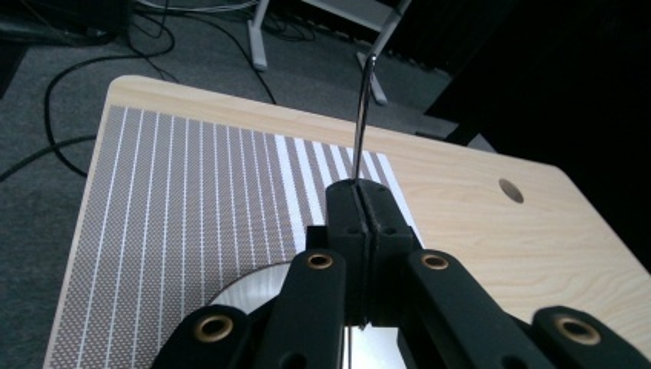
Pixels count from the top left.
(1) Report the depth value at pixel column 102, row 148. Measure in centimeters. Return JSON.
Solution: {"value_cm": 26}
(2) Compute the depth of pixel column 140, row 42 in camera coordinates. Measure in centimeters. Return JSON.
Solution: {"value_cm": 137}
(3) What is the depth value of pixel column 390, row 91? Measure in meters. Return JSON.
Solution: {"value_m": 2.11}
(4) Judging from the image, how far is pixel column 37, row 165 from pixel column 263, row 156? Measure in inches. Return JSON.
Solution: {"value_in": 34}
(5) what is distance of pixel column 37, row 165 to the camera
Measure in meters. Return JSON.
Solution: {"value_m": 0.87}
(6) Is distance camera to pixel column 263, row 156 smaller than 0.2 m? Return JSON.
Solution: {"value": false}
